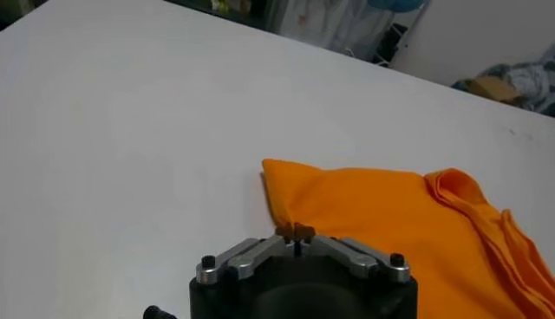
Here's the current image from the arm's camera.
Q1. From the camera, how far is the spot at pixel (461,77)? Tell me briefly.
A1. The depth of the spot at pixel (461,77) is 2.210 m.

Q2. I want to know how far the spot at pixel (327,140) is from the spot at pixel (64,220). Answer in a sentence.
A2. distance from the spot at pixel (327,140) to the spot at pixel (64,220) is roughly 0.272 m

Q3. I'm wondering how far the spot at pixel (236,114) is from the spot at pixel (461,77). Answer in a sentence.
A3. A straight line from the spot at pixel (461,77) to the spot at pixel (236,114) would be 2.461 m long.

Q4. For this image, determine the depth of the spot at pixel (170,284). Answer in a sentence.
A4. The spot at pixel (170,284) has a depth from the camera of 0.182 m.

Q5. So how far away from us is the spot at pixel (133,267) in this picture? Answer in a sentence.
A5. From the viewpoint of this photo, the spot at pixel (133,267) is 0.181 m away.

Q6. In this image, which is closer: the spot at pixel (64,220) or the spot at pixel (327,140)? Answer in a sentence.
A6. The nearer to the camera, of the spot at pixel (64,220) and the spot at pixel (327,140), is the spot at pixel (64,220).

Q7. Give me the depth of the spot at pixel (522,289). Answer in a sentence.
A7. Relative to the camera, the spot at pixel (522,289) sits at a depth of 0.247 m.

